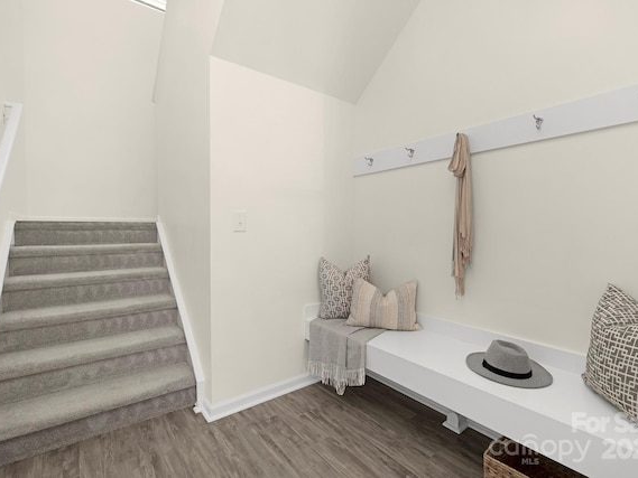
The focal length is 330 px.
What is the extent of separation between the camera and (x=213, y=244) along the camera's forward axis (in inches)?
76.7

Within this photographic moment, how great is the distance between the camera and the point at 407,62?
2.22 metres

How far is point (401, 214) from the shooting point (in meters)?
2.26

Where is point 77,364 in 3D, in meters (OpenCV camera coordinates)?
(-1.39, 0.72, 1.93)

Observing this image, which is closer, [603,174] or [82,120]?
[603,174]

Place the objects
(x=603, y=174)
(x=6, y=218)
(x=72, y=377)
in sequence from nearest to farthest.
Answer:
(x=603, y=174) < (x=72, y=377) < (x=6, y=218)

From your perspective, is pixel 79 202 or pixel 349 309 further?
pixel 79 202

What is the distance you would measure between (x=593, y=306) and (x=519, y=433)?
2.20 ft

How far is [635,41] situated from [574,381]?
1.45 metres

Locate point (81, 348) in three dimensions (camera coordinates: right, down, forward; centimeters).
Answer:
(-142, 66, 200)

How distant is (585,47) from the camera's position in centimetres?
144

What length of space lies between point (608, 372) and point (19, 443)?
257 cm

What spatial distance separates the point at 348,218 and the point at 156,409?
1.80 metres

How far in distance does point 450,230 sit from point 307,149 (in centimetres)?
112

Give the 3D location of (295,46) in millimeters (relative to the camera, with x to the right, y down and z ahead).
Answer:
(-145, -1206, 2056)

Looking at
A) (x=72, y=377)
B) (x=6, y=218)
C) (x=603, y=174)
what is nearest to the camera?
(x=603, y=174)

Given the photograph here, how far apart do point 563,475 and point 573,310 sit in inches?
27.0

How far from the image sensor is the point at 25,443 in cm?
162

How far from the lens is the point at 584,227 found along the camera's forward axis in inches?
57.2

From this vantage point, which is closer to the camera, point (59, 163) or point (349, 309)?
point (349, 309)

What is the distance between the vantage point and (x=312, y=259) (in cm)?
239

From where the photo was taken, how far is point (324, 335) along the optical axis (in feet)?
7.04

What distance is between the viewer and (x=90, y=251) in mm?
2594
